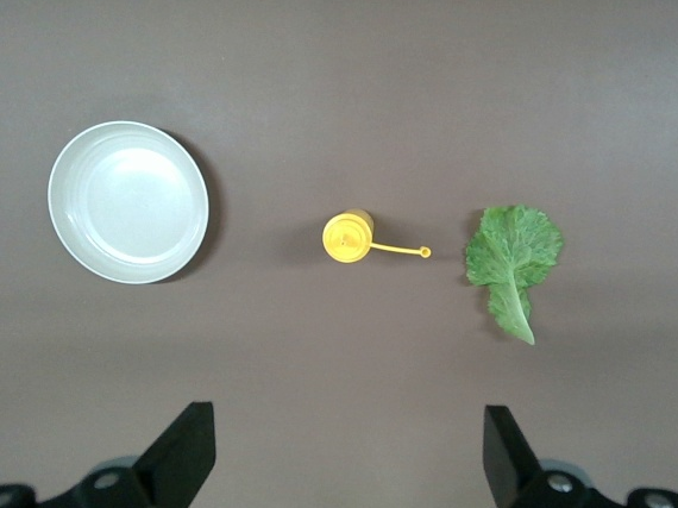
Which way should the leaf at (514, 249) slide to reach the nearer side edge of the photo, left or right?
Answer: right
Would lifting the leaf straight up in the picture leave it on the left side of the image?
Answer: no
